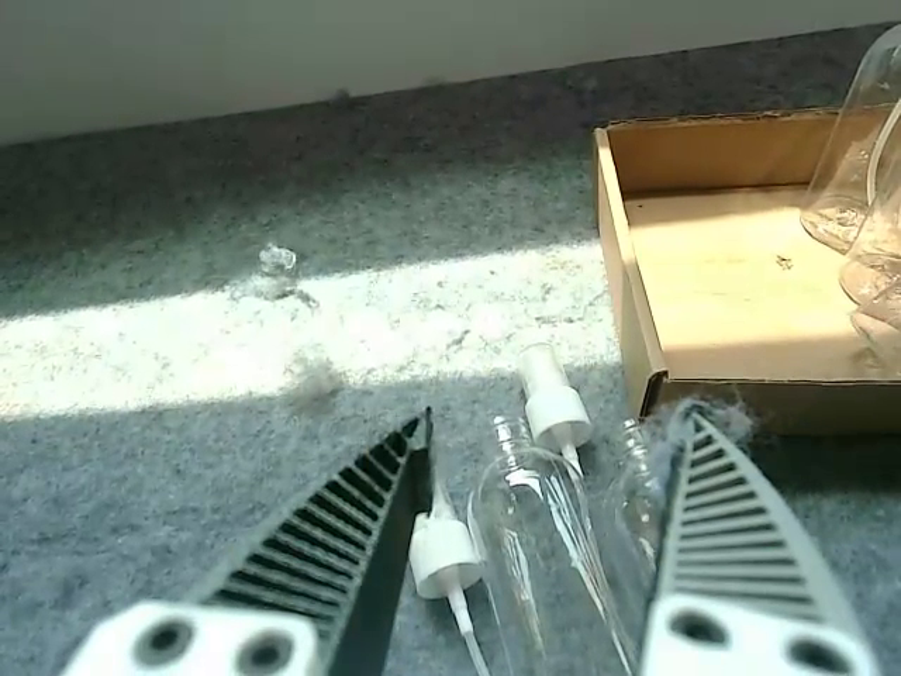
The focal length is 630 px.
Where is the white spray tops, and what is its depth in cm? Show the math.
Pixel: (556, 402)
Edges: (527, 416), (580, 399)
Span in pixels = √((580 - 527)² + (416 - 399)²) = 56 px
Real span ≈ 2.1 cm
Distance = focal length · real span / span in pixels = 630 · 2.1 / 56 = 23.6 cm
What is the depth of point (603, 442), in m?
0.25
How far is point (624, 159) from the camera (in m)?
0.32
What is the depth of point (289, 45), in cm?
39.6
